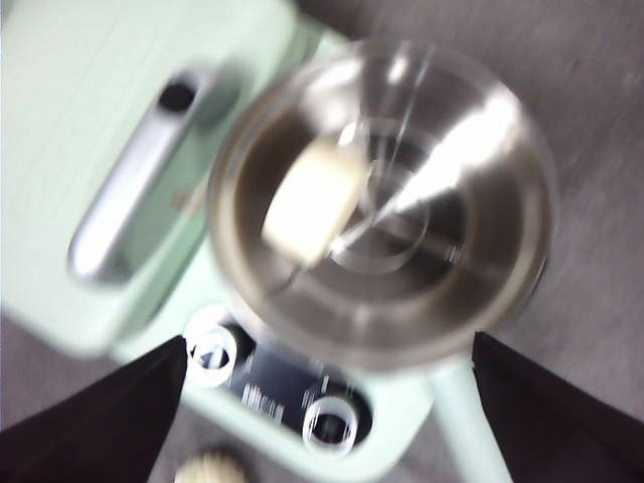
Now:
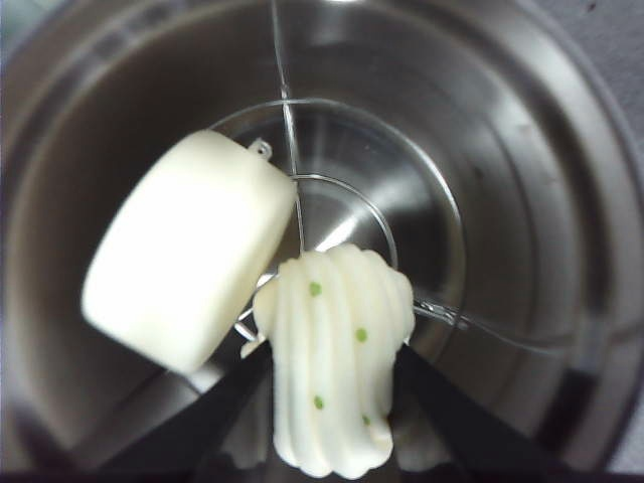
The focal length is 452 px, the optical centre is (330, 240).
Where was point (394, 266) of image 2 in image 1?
[427, 231]
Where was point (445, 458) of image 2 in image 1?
on the gripper
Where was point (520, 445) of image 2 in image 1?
on the gripper
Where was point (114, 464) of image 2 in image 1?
on the gripper
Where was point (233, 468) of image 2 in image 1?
on the gripper
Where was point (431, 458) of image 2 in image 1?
on the gripper
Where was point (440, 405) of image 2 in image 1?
on the gripper
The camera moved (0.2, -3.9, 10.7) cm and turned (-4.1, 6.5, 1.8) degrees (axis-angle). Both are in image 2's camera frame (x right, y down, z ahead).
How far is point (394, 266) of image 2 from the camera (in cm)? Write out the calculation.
In image 1: (427, 231)
Lens distortion: small
Without the rotation = (427, 231) rotated by (4.1, -6.5, -1.8) degrees = (374, 197)
Parallax in y = 197 - 266 = -69 px
Pixels from centre = 197 - 240 = -43 px
Depth = (focal length × move down - pixels from centre × move ahead) / parallax = (452 × (-3.9) - (-43) × 10.7) / (-69) = (-1762.8 - (-460.1)) / (-69) = -1302.7 / (-69) = 18.9 cm
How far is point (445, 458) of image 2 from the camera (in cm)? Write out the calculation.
In image 1: it moves with the camera, so can't triangulate
Depth ≈ 7.5 cm
